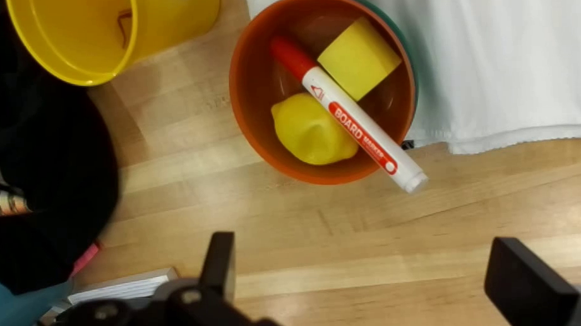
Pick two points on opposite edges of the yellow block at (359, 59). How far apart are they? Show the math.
True size ≈ 3.6 cm
Endpoints: (338, 35), (379, 82)
Size in pixels = √((379 − 338)² + (82 − 35)²) = 62 px
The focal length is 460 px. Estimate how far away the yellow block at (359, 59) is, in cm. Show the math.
Distance = focal length × true size ÷ size in pixels = 460 × 3.6 ÷ 62 = 26.7 cm
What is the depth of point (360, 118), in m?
0.275
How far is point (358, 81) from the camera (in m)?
0.275
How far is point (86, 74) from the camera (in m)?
0.272
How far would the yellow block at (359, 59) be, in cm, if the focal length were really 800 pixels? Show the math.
Distance = focal length × true size ÷ size in pixels = 800 × 3.6 ÷ 62 = 46.5 cm
